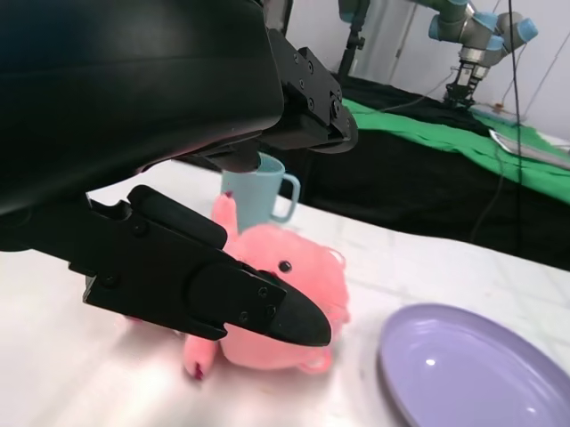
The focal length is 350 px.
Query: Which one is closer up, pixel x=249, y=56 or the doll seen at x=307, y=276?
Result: pixel x=249, y=56
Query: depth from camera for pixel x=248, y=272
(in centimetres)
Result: around 10.5 cm
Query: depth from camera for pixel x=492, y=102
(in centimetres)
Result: around 176.6 cm
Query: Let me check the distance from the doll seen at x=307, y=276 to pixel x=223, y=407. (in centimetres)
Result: around 11.3 cm
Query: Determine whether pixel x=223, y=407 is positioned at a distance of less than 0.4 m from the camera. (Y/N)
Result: Y
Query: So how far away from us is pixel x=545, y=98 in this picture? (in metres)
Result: around 1.819 m
